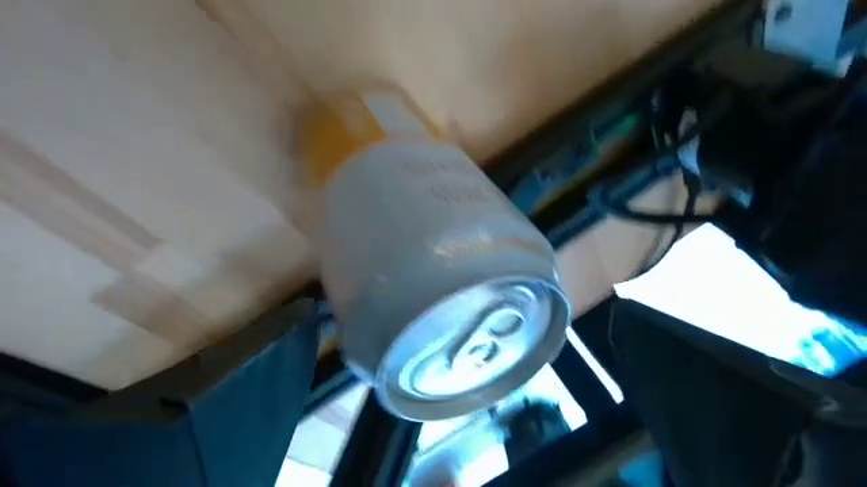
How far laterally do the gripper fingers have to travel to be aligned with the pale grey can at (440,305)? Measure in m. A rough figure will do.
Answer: Left by 0.01 metres.
